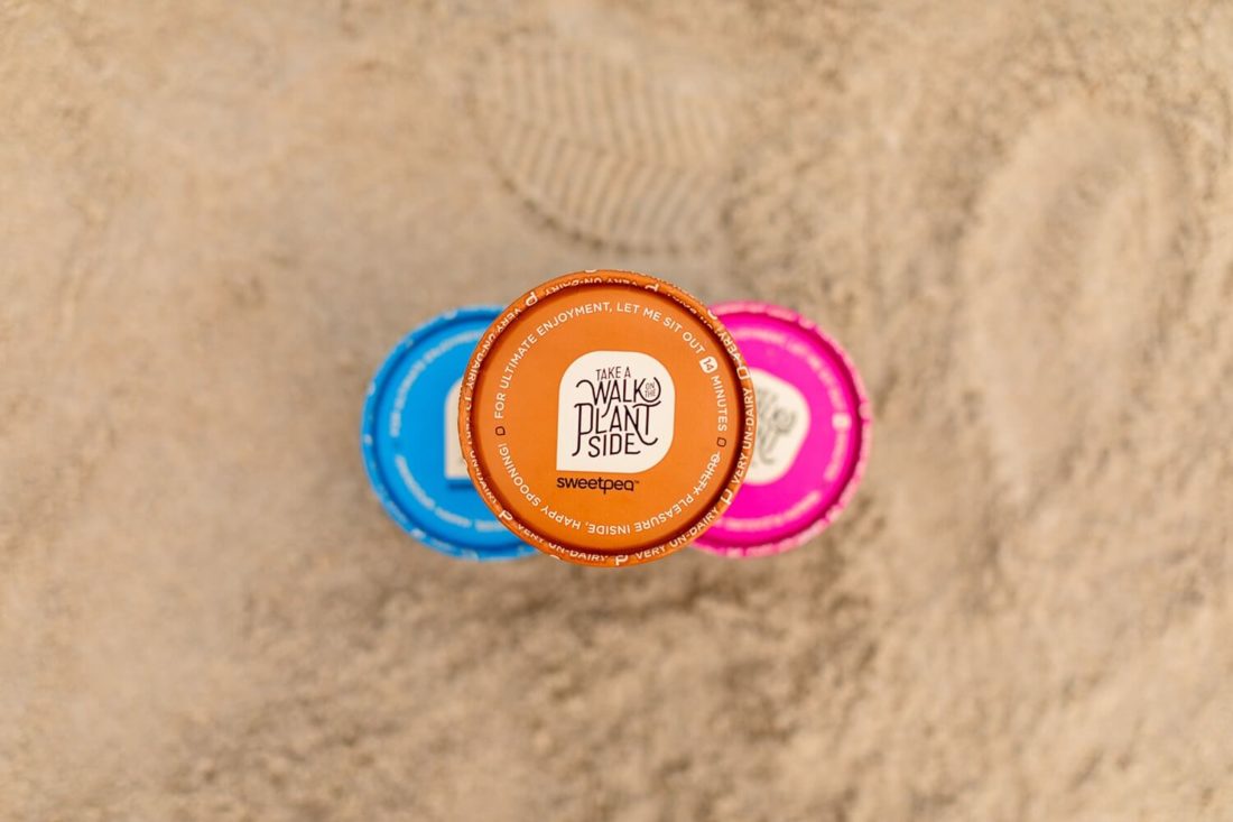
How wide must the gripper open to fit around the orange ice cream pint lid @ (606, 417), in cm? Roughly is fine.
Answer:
9 centimetres
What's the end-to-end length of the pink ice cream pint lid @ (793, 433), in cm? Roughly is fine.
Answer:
9 centimetres
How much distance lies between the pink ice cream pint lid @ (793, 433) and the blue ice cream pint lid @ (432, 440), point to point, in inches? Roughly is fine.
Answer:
6 inches
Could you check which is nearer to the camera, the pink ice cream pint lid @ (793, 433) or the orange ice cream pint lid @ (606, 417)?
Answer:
the orange ice cream pint lid
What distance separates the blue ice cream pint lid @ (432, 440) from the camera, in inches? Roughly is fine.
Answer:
18 inches
